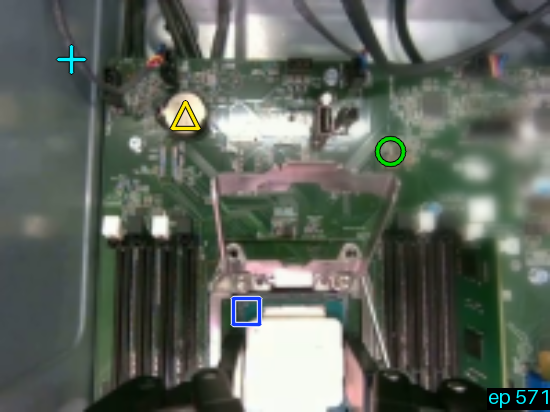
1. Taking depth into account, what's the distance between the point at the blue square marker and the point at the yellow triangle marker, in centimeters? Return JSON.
{"answer_cm": 9.4}
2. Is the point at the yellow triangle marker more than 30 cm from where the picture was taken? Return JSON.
{"answer": false}
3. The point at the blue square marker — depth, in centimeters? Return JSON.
{"answer_cm": 15.3}
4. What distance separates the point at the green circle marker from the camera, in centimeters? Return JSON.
{"answer_cm": 16.9}
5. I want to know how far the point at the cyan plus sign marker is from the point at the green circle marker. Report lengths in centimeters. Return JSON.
{"answer_cm": 14.8}
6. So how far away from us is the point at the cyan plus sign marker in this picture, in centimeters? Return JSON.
{"answer_cm": 14.1}
